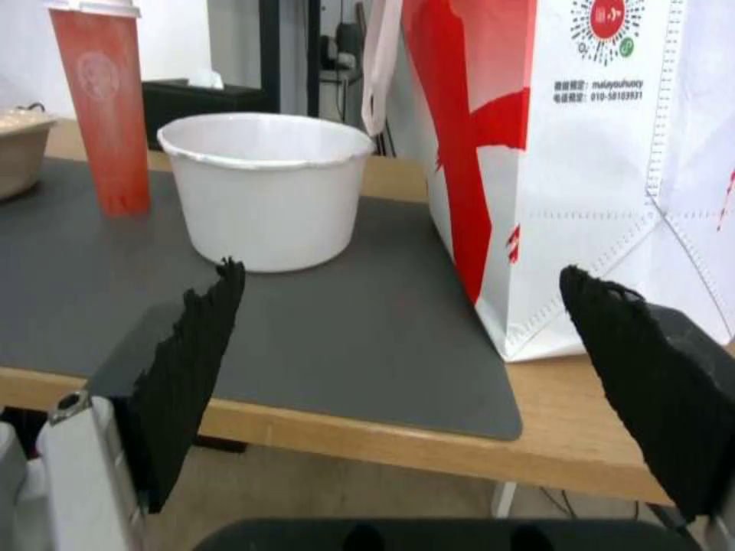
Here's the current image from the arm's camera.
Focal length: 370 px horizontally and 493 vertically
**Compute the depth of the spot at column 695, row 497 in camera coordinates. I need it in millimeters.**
roughly 76 millimeters

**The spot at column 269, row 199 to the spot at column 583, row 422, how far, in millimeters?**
roughly 294 millimeters

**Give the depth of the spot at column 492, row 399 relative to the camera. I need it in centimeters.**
roughly 28.1 centimeters

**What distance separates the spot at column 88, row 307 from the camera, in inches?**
roughly 12.2 inches

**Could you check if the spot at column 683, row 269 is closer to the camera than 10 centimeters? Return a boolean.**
false

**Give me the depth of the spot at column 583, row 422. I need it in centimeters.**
roughly 27.3 centimeters

